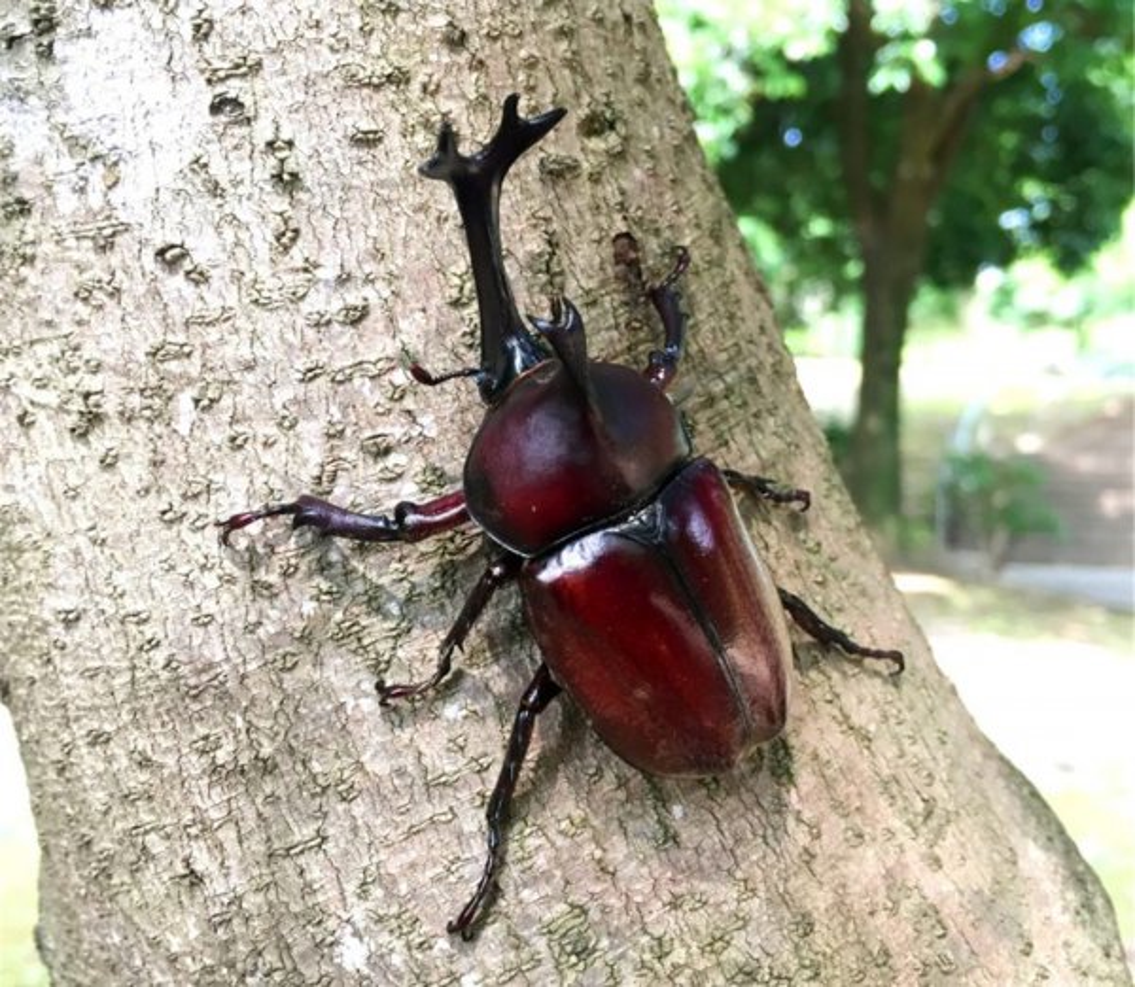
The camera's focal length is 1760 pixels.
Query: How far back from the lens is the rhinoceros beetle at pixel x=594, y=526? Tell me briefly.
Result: 19.3 cm from the camera.
